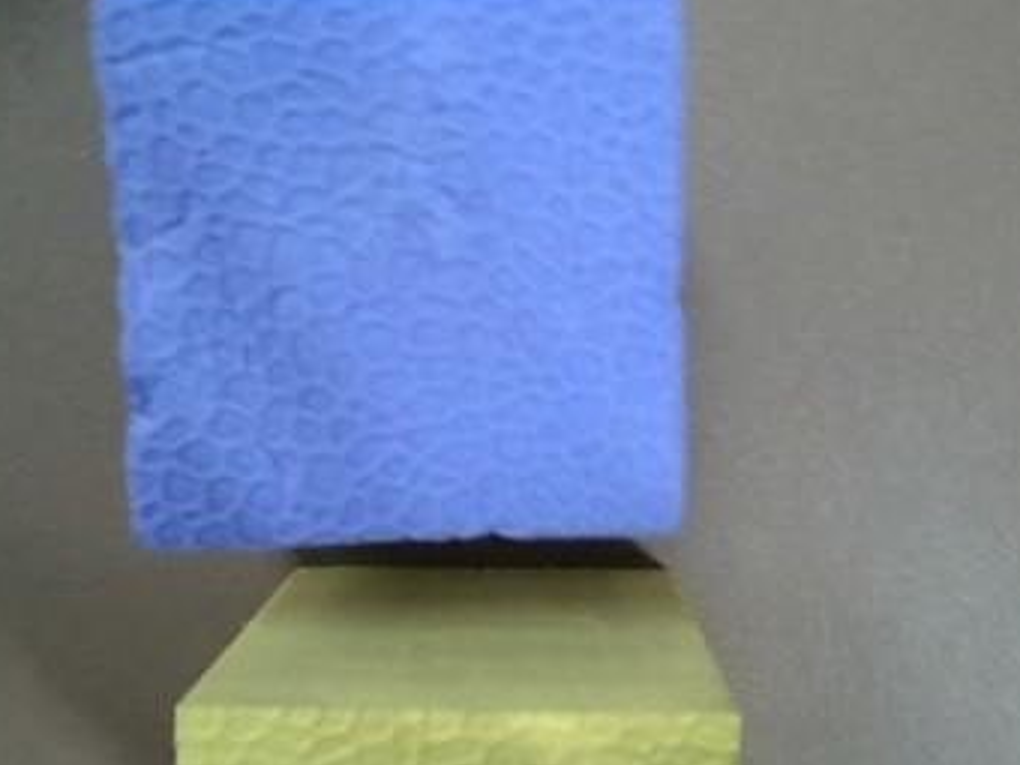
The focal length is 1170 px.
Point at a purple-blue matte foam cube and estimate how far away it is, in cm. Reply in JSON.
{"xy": [400, 184], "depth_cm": 11.6}
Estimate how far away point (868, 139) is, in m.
0.175
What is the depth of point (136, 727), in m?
0.187
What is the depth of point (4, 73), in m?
0.171
